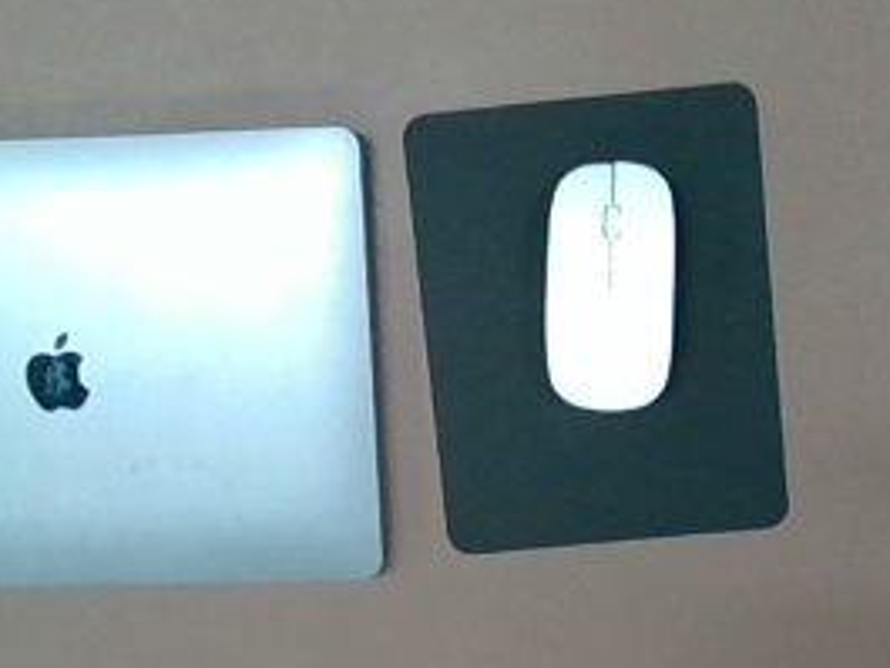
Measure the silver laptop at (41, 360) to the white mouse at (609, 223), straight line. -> 27.6 centimeters
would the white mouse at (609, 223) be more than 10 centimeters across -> no
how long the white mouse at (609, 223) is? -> 11.3 centimeters
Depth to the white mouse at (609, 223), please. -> 58.9 centimeters
